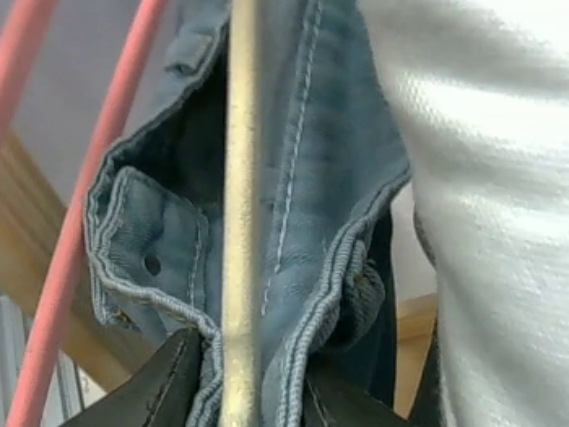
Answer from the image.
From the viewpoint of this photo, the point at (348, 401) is 9.5 cm away.
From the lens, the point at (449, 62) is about 11.6 cm away.
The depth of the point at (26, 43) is 16.3 cm.
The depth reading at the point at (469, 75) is 11.6 cm.
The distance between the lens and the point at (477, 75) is 11.5 cm.
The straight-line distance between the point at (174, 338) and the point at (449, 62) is 7.4 cm.
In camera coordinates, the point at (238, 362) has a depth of 11.3 cm.
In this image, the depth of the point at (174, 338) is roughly 12.9 cm.
